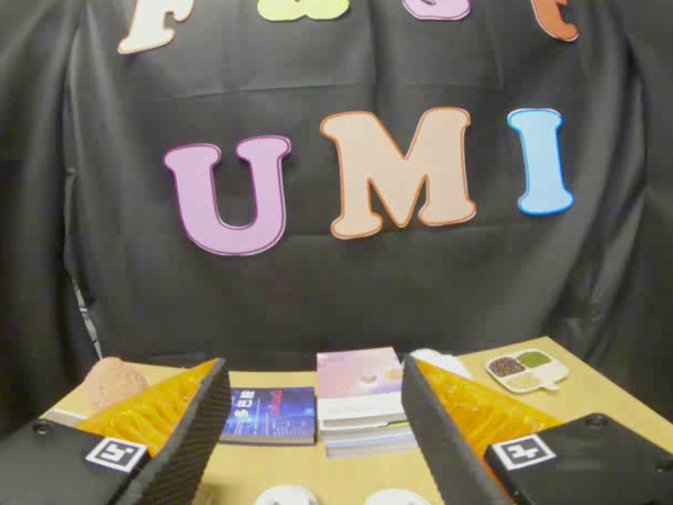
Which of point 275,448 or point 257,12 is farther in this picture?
point 257,12

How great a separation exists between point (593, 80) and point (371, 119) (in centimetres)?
68.4

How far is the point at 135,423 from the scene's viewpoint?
0.09 m

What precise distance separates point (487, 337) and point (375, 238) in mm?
430

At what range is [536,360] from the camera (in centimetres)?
68.4

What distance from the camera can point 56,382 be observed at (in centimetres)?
68.6

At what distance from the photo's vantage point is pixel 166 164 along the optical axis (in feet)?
2.61

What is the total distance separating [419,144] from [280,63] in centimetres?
39.9

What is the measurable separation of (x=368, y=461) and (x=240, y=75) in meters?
0.95

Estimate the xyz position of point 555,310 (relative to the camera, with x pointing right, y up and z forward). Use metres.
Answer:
(0.589, -0.193, 0.837)

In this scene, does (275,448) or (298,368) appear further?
(298,368)

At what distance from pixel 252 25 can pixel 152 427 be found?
37.50 inches

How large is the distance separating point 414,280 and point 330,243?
0.23 metres

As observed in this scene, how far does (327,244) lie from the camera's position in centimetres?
83.7

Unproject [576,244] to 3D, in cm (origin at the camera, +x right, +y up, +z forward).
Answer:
(62.8, 0.8, 79.6)

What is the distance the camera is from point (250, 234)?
32.92 inches

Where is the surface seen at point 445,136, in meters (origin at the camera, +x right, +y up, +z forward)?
(0.260, 0.306, 0.780)

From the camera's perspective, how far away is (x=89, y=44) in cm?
67.0

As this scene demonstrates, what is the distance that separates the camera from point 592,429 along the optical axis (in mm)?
66

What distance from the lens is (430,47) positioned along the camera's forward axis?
72.8 centimetres

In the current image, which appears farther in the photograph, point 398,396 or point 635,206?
point 635,206
